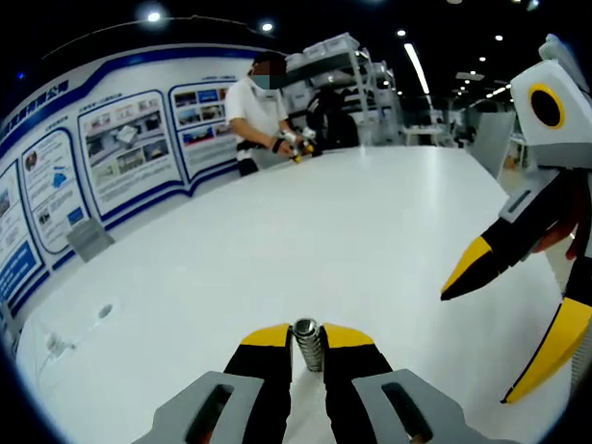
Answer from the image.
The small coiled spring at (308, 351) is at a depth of 11.4 centimeters.
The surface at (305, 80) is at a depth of 238.8 centimeters.
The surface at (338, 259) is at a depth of 25.7 centimeters.
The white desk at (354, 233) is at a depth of 30.9 centimeters.
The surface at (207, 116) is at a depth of 193.2 centimeters.
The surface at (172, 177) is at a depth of 176.1 centimeters.
